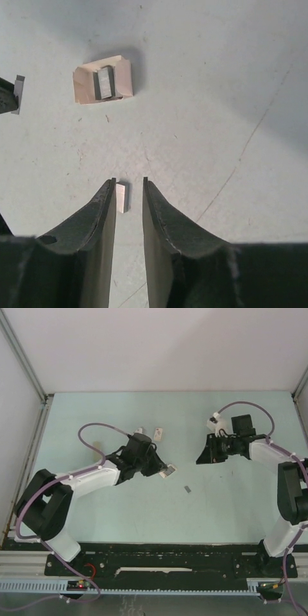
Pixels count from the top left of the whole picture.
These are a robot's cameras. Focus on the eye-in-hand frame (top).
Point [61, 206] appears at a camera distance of 31.0 cm.
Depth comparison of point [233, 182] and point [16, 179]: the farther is point [16, 179].
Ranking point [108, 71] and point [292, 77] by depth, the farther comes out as point [108, 71].
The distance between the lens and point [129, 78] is 22.3 cm.
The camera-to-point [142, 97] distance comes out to 23.2 cm.
